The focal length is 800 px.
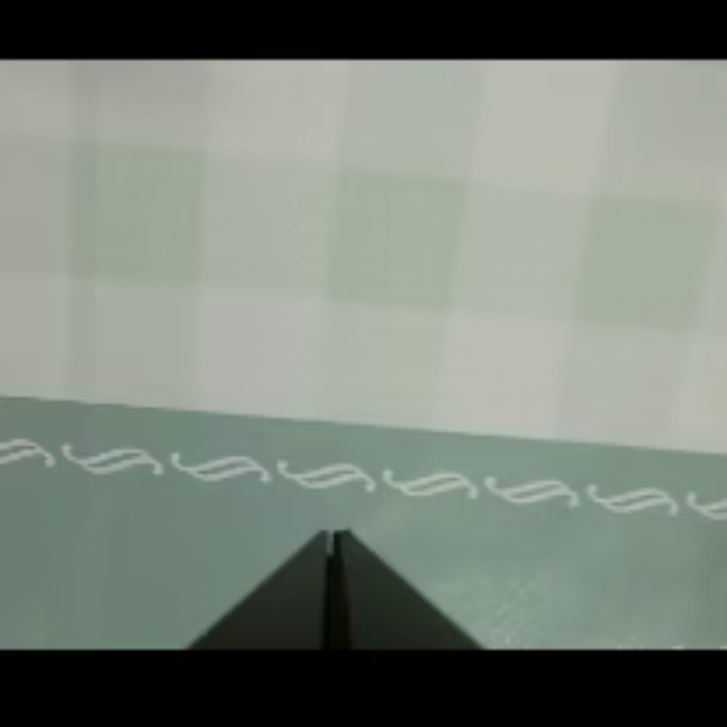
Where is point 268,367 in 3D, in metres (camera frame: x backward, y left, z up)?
(-0.280, 0.033, -0.001)

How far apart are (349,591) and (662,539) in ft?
0.637

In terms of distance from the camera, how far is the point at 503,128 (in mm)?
270

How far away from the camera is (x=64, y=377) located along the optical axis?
27.3 centimetres

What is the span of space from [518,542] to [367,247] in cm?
12.5

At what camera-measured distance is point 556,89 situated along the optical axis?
0.268m

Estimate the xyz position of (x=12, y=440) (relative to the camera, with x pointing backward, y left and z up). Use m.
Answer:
(-0.276, 0.123, -0.027)

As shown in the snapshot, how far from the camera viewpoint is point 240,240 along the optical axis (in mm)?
269

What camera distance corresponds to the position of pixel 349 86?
261 mm

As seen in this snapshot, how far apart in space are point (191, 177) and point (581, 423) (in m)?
0.162

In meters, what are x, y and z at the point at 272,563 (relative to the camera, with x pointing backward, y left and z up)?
(-0.295, 0.034, -0.075)

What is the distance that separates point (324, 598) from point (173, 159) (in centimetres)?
16.0

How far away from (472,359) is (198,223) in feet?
0.346

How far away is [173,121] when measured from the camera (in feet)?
0.843

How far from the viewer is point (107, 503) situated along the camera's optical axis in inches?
11.21

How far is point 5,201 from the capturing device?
0.257m

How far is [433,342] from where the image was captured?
28.4cm

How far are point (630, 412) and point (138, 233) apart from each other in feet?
0.605
